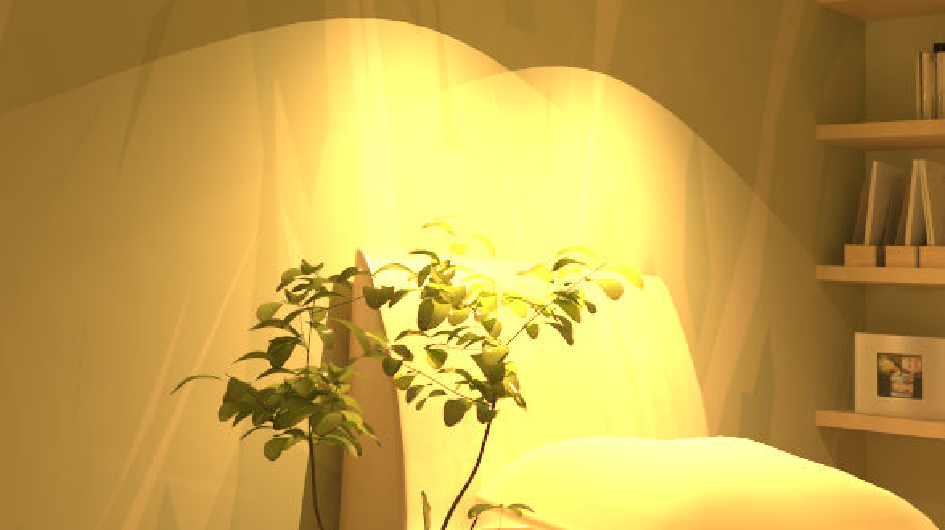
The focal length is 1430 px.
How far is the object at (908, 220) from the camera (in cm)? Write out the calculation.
Edge pixels: (916, 169), (891, 267)
Physical span ≈ 28.4 cm
Span in the image = √((916 − 891)² + (267 − 169)²) = 101 px
Depth = focal length × physical span / span in the image = 1430 × 28.4 / 101 = 402.1 cm
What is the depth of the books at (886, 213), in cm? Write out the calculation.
Edge pixels: (890, 164), (877, 265)
Physical span ≈ 29.1 cm
Span in the image = √((890 − 877)² + (265 − 164)²) = 102 px
Depth = focal length × physical span / span in the image = 1430 × 29.1 / 102 = 408.0 cm
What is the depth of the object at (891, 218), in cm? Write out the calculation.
Edge pixels: (896, 174), (867, 267)
Physical span ≈ 27.9 cm
Span in the image = √((896 − 867)² + (267 − 174)²) = 97 px
Depth = focal length × physical span / span in the image = 1430 × 27.9 / 97 = 411.3 cm
